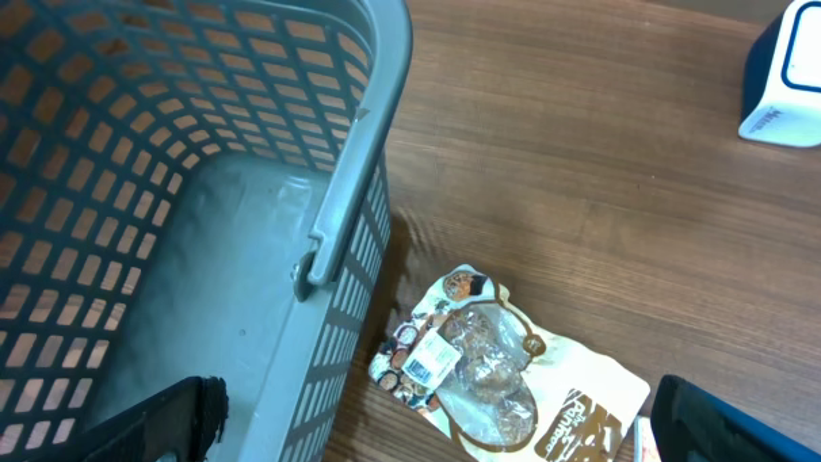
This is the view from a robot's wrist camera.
A hand reaching in from which edge of the photo is more likely to knock the snack pouch, right or left? Answer: right
If a hand at the photo's centre retreats from the snack pouch, does it go left or right? Answer: left
Where would you grab the basket near (197,114), its right or left side, to pull it out toward the nearest side edge of the image? Answer: left
Would the centre of the photo get closer to the basket near (197,114) if the basket near (197,114) were nudged slightly rightward? Answer: yes
